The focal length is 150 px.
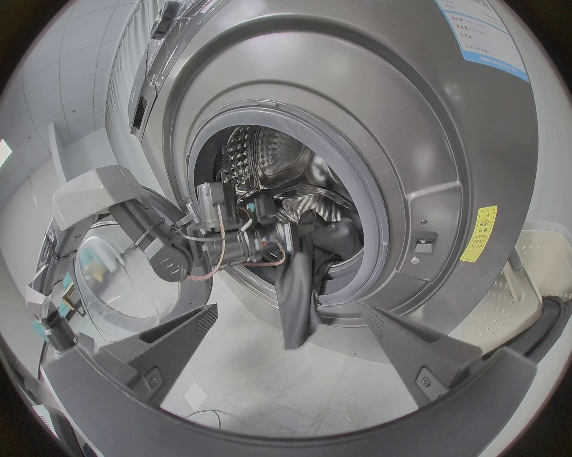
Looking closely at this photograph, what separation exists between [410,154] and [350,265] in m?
0.206

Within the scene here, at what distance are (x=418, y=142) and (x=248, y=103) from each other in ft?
0.458

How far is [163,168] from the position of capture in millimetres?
260

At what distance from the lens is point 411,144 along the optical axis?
7.7 cm

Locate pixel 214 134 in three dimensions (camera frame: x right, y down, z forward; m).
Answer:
(-0.083, -0.109, 0.154)

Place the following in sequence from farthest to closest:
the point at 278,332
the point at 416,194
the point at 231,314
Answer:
the point at 231,314
the point at 278,332
the point at 416,194

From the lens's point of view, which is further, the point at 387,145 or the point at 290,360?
the point at 290,360

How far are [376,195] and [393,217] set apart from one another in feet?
0.088

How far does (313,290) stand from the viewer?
250mm

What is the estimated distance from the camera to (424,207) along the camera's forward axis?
96mm

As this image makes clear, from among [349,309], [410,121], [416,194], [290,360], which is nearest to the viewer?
[410,121]

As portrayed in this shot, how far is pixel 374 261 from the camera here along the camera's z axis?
0.145 m

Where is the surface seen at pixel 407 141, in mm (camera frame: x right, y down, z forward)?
(81, -58, 78)

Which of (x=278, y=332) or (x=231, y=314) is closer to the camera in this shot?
(x=278, y=332)

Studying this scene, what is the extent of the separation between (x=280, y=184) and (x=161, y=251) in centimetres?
42.4

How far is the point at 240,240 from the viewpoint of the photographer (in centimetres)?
21.5

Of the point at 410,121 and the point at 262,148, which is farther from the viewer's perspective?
the point at 262,148

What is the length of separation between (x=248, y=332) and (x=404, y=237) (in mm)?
662

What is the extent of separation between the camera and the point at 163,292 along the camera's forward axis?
30.4cm

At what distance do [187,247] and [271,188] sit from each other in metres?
0.407

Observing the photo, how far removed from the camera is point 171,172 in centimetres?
26.0

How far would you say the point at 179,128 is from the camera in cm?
18.0

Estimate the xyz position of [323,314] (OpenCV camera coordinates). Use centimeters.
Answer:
(7.4, 17.5, 28.0)
